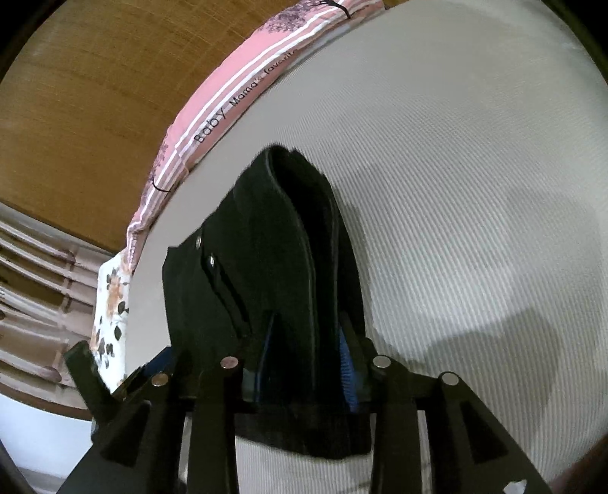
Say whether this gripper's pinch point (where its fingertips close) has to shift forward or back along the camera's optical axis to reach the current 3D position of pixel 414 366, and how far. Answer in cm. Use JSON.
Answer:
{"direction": "back", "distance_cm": 2.2}

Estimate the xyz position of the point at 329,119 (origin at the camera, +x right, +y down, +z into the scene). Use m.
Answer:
(0.027, -0.150, 0.220)

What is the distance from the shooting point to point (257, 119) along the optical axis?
344 mm

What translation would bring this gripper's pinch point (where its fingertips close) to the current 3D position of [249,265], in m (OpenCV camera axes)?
(-0.034, -0.032, 0.013)

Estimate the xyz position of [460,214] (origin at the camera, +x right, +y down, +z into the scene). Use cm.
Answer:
(9.2, -2.6, 11.4)

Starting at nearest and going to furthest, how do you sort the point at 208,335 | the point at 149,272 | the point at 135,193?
the point at 208,335 → the point at 149,272 → the point at 135,193

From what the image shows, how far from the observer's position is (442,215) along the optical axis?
0.122m

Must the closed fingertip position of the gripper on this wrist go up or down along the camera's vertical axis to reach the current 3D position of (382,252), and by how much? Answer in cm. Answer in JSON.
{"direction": "up", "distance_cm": 4.1}

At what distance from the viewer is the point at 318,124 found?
0.750 ft

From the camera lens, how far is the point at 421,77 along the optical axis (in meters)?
0.153

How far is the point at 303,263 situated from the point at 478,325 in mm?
97

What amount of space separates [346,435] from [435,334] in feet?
0.241

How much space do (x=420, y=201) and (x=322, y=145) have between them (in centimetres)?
12.4

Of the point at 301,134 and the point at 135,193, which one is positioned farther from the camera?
the point at 135,193

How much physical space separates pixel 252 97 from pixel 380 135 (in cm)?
32.8

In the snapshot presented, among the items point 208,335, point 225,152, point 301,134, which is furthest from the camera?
point 225,152

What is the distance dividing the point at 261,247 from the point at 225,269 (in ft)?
0.142

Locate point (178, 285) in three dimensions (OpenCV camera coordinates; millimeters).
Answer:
(-133, 28, 223)

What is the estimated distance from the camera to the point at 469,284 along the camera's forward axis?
0.102 m

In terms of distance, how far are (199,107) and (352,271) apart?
0.467 m

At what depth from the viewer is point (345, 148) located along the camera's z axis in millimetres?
192

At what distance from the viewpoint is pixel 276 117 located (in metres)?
0.298

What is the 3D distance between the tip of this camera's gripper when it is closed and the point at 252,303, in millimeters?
36

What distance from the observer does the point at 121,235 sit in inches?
37.13

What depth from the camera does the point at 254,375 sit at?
7.3cm

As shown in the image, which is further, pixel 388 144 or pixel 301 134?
pixel 301 134
